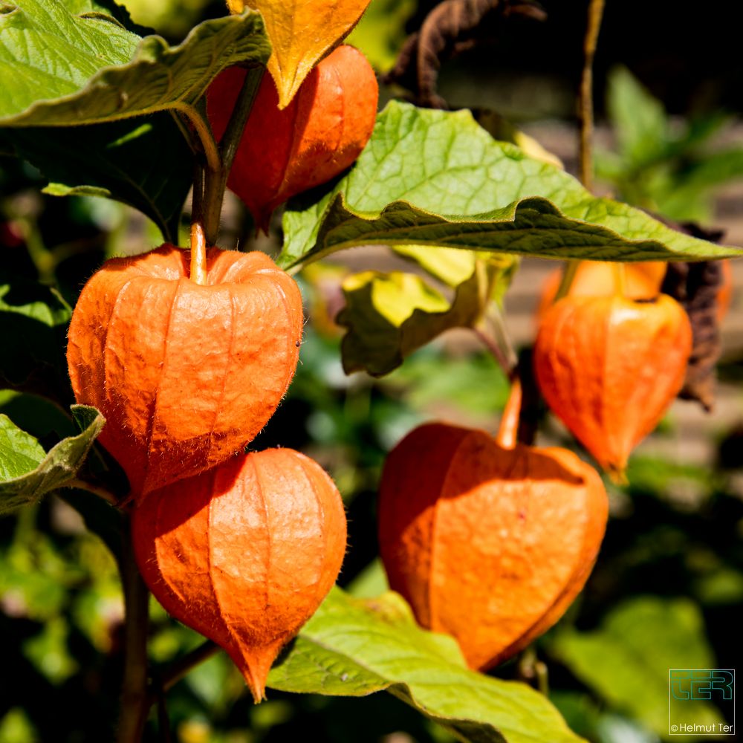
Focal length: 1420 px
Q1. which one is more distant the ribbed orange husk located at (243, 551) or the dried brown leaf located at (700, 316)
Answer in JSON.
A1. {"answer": "dried brown leaf"}

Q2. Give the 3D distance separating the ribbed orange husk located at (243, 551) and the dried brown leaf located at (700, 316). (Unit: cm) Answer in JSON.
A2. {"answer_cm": 18.4}

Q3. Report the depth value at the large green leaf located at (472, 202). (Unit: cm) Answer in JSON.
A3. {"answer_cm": 32.7}

